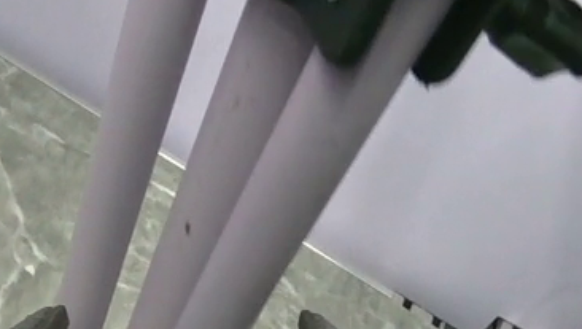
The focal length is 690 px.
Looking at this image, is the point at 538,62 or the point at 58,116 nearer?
the point at 538,62

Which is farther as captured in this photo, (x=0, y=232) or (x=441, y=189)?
(x=441, y=189)

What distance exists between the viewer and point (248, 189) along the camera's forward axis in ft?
0.421

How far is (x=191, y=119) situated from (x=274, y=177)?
0.531 meters

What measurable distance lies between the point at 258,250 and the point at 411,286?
1.746 feet

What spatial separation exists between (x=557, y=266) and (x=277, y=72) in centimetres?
53.1

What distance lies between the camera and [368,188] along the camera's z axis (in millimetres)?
619

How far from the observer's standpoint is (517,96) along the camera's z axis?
0.548 metres

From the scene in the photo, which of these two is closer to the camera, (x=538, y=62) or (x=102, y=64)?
(x=538, y=62)

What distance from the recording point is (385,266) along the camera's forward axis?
64.1cm

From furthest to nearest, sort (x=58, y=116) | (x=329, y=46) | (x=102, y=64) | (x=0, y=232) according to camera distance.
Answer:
(x=102, y=64) > (x=58, y=116) > (x=0, y=232) > (x=329, y=46)

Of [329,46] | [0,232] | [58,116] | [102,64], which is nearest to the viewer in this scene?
[329,46]

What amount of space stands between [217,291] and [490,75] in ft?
1.481

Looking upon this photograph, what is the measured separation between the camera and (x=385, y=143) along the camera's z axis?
0.596m

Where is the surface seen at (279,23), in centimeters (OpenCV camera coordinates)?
(-0.2, -2.3, 11.6)

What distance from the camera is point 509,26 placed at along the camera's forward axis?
109mm

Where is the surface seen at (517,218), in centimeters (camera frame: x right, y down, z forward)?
(18.4, 4.6, 58.7)

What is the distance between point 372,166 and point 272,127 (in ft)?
1.607

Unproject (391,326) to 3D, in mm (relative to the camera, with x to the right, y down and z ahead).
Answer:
(80, 132, 556)

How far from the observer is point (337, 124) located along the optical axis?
11.5 cm

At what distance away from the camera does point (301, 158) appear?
11.9 cm

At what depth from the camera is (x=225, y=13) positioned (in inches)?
23.33

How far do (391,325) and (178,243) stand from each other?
17.29 inches
